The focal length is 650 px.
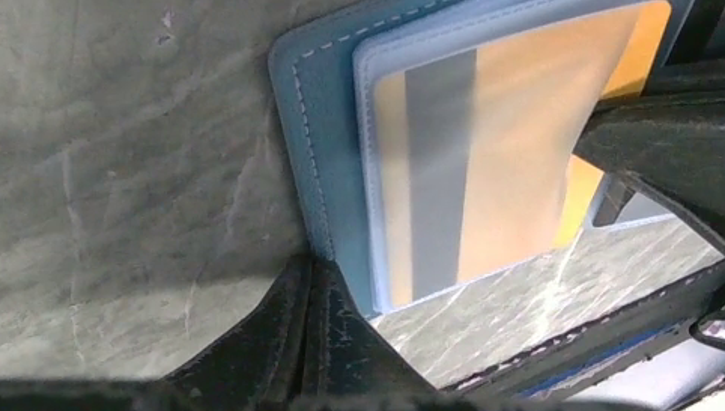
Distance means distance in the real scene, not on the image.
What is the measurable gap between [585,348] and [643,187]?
240 mm

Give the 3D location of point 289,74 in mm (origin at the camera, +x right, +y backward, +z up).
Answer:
(-12, -102, 21)

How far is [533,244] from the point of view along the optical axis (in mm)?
179

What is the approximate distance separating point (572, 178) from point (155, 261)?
97 millimetres

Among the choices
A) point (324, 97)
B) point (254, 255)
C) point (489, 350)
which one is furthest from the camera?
point (489, 350)

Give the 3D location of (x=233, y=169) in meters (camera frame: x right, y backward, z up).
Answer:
(-0.023, -0.114, 0.006)

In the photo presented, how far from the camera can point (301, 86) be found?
0.341 feet

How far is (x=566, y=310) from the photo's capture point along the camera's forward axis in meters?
0.28

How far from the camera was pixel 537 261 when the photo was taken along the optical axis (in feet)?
0.73

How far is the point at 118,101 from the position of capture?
0.302 ft

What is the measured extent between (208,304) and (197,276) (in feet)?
0.04

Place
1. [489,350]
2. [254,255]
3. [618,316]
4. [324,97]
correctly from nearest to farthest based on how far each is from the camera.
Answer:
1. [324,97]
2. [254,255]
3. [489,350]
4. [618,316]

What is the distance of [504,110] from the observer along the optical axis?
126 millimetres

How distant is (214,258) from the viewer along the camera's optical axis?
0.13 metres

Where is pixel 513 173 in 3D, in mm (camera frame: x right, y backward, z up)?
(34, -146, 7)

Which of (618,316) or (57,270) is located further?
(618,316)

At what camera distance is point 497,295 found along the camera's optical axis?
22.9cm

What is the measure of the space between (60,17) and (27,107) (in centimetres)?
1.5

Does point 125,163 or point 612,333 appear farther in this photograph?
point 612,333

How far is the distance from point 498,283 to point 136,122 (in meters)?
0.15

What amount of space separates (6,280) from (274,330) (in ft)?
0.16

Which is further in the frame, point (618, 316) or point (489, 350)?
point (618, 316)

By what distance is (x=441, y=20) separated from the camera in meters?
0.10
